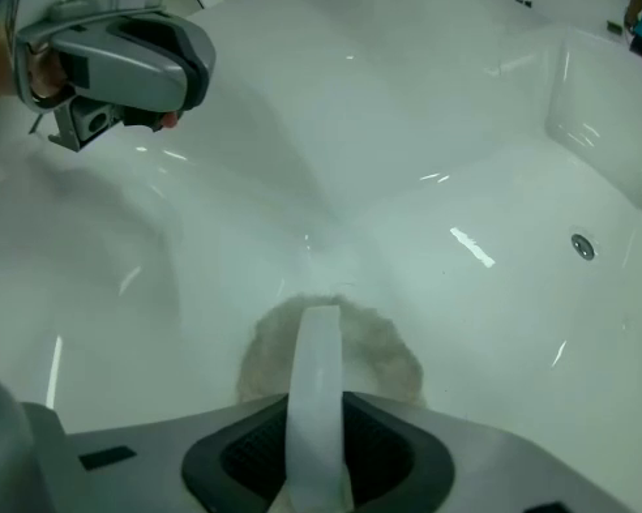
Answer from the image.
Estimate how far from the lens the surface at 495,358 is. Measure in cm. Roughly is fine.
approximately 19 centimeters

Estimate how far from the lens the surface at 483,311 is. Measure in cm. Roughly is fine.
approximately 24 centimeters

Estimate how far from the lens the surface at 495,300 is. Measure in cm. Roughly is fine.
approximately 24 centimeters

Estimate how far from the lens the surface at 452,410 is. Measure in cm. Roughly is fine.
approximately 17 centimeters

